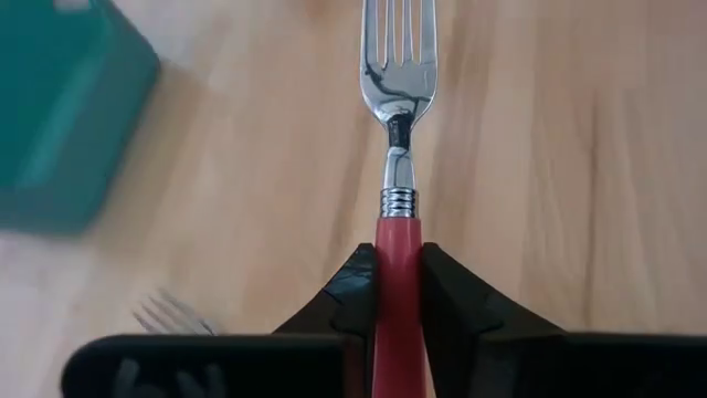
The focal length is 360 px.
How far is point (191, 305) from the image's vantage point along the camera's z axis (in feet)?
0.671

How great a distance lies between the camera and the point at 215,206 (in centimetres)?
22.7

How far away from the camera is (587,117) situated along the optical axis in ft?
0.534

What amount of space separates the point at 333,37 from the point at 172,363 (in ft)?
0.808

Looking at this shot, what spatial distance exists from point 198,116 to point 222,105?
0.072ft

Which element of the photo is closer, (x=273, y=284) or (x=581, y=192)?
(x=581, y=192)

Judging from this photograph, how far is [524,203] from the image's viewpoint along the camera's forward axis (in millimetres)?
159

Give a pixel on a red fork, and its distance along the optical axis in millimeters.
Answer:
(394, 199), 99 millimeters

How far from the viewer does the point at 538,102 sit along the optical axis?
17.4 cm

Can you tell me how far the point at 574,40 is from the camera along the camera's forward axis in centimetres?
17.9

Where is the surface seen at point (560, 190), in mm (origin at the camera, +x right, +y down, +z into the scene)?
(89, -5, 155)

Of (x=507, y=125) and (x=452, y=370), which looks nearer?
(x=452, y=370)

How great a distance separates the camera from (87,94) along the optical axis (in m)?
0.249

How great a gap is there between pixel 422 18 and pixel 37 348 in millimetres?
307

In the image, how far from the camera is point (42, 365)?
9.03 inches

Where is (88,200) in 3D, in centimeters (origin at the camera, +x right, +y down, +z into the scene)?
(-19.7, -0.1, 26.1)

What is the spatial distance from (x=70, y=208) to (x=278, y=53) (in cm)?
18.5

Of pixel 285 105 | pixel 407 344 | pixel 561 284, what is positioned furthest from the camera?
pixel 285 105
